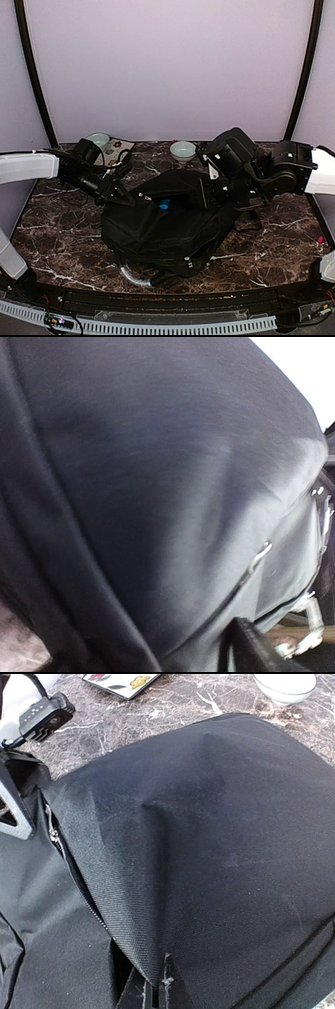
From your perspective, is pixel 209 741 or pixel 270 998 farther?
pixel 209 741

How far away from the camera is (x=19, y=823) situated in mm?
173

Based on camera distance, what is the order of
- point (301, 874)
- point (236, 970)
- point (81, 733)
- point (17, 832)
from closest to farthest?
point (236, 970) → point (17, 832) → point (301, 874) → point (81, 733)

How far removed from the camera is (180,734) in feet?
0.79

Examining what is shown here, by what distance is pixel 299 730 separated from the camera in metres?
0.33

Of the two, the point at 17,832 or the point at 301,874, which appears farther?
the point at 301,874

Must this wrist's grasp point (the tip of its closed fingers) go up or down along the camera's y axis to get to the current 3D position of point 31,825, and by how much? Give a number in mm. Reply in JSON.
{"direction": "up", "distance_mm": 66}

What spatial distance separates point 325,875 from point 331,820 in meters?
0.07

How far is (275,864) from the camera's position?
0.20 meters

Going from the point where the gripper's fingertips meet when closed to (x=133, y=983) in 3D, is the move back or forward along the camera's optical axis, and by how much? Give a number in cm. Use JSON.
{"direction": "back", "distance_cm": 2.5}

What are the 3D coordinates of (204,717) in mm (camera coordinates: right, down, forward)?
(67, -221, 383)

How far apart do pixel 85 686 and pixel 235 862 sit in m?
0.58

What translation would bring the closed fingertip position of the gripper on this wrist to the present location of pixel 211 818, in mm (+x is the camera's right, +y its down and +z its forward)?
(44, -73, 114)

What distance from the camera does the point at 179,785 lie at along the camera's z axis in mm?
211

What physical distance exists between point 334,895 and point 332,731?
0.981ft

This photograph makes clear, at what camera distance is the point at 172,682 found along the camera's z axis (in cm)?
42.6

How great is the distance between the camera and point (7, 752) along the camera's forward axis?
0.612 ft

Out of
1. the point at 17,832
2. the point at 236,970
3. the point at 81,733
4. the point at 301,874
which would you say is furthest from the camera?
the point at 81,733

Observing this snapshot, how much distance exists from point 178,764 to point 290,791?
12.2 centimetres

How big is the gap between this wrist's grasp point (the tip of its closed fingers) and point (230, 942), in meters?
0.08

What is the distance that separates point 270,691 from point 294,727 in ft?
0.24

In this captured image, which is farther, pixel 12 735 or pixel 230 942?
pixel 12 735

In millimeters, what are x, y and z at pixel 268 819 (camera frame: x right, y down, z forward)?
(97, -21, 214)

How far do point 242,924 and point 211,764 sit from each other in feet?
0.49

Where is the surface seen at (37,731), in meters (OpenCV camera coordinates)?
(-0.122, -0.105, 0.187)

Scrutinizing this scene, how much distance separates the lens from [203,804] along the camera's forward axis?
21.0cm

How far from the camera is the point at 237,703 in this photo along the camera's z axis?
1.227 ft
